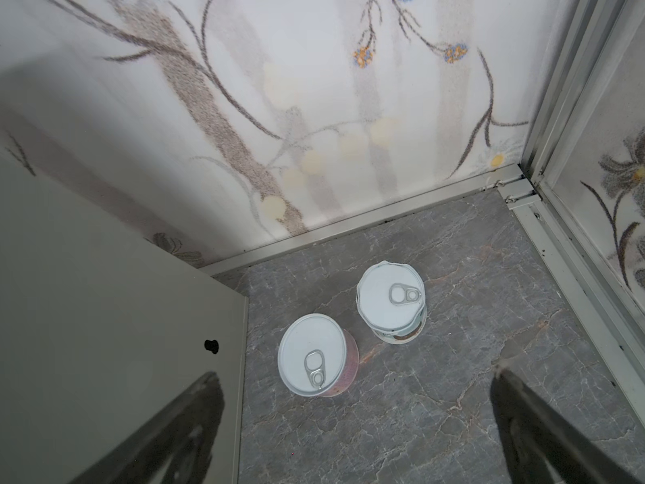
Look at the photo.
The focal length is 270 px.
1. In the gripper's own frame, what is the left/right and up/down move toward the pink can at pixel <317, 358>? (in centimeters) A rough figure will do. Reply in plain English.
Move the gripper 4 centimetres to the left and 15 centimetres down.
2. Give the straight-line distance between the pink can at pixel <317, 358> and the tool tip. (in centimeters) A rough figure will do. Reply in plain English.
Something like 21 centimetres.
